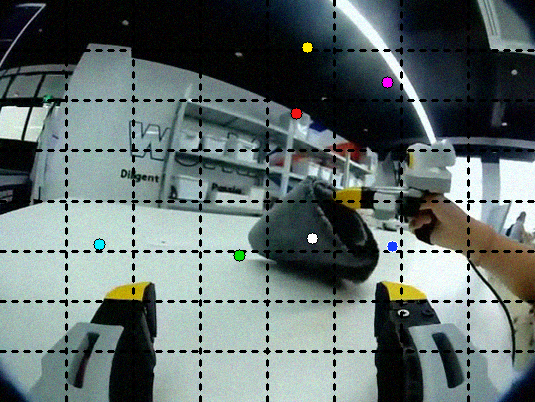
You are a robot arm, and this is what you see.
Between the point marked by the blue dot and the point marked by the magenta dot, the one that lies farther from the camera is the point marked by the magenta dot.
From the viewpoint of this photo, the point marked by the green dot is 41cm away.
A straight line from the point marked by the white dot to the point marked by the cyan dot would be 37cm long.
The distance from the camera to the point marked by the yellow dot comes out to 201cm.
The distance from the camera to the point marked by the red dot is 284cm.
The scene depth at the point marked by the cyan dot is 26cm.
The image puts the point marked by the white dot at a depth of 28cm.
